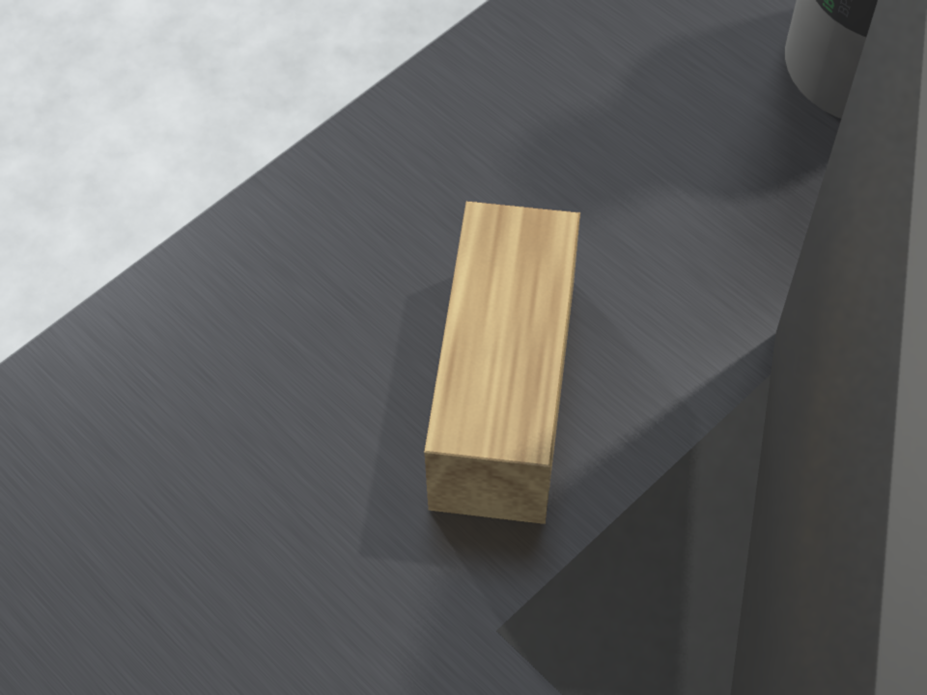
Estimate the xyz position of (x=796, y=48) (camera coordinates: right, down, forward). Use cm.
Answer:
(11.2, -10.1, 52.3)

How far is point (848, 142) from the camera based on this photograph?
14.40 inches

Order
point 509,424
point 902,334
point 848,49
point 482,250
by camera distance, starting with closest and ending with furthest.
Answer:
1. point 902,334
2. point 509,424
3. point 482,250
4. point 848,49

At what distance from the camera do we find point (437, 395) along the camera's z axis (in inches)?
16.80

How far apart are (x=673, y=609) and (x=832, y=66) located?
7.57 inches

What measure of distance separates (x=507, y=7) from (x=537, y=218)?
0.413 feet

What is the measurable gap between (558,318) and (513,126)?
0.107m

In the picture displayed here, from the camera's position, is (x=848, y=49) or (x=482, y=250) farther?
(x=848, y=49)

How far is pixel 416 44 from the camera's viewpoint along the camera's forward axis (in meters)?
1.389

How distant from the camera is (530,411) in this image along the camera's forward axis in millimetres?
424

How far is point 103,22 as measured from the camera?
140.6cm

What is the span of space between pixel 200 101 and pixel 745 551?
1.005 m

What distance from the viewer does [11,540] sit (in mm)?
446

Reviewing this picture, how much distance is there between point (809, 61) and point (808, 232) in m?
0.111

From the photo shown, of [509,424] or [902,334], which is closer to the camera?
[902,334]

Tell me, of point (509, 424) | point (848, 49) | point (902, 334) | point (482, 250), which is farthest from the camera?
point (848, 49)

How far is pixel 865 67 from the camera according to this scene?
35.7 cm

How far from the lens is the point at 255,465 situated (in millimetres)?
458

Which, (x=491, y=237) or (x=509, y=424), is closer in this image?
(x=509, y=424)

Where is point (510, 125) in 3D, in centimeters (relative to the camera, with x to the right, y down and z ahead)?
(1.6, -7.5, 52.3)

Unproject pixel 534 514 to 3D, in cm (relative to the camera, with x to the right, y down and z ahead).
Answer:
(2.0, 4.8, 44.2)

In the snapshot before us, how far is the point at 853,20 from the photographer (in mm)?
487
